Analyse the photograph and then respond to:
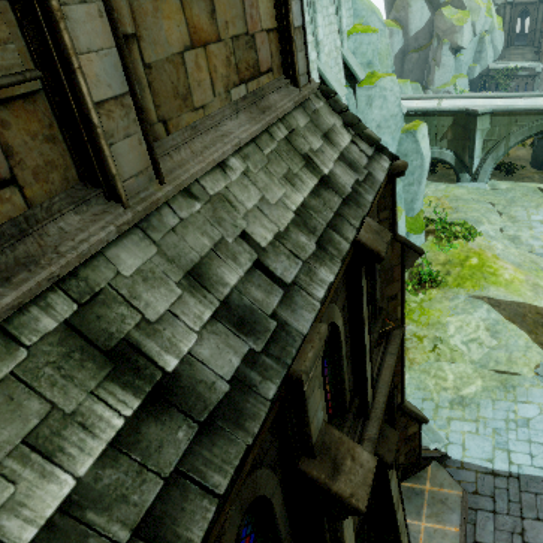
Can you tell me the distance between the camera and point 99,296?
3.41 metres

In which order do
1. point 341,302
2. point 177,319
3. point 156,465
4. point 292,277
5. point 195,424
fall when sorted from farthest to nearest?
point 341,302 → point 292,277 → point 177,319 → point 195,424 → point 156,465

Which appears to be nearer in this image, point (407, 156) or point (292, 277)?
point (292, 277)

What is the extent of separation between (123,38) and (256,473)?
367 centimetres

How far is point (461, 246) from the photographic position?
2230 centimetres

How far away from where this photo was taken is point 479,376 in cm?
1605

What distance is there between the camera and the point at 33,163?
11.3ft

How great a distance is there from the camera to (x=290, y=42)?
7.00 m

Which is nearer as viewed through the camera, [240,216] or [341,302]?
[240,216]

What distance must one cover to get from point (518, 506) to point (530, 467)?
1431 millimetres

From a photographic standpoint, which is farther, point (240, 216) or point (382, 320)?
point (382, 320)

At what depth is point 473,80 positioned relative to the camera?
182 feet

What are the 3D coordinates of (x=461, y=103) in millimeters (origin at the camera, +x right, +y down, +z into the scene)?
(12600, -10962, 31007)

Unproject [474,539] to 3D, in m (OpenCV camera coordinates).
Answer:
(5.24, 6.93, 11.12)

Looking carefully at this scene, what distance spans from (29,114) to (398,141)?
20220 millimetres

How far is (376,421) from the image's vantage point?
7.83 meters

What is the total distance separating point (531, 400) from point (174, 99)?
15.0m

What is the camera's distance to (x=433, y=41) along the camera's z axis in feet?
177

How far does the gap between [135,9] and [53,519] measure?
3.77 metres

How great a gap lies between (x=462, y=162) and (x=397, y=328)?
80.4 feet

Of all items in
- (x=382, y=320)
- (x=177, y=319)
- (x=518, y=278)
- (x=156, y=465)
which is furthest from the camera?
(x=518, y=278)

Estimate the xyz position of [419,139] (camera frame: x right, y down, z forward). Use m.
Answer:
(6.76, -5.88, 21.39)

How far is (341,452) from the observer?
5097mm
